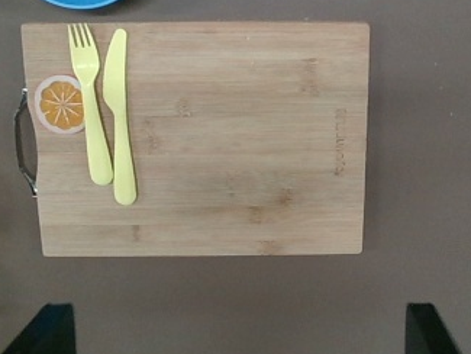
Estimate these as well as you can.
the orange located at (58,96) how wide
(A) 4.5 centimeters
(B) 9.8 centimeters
A

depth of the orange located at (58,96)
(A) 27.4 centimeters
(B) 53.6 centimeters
B

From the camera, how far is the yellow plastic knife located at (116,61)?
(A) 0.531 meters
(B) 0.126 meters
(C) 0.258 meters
A

